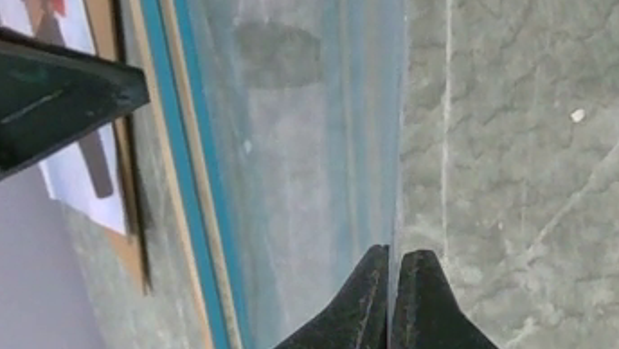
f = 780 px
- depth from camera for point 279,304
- Point 279,304 sits about 0.382 meters away.
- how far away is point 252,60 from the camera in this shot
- The camera is 0.333 meters from point 252,60.
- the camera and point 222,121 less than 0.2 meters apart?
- Nope.
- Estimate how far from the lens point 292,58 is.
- Around 0.300 meters.
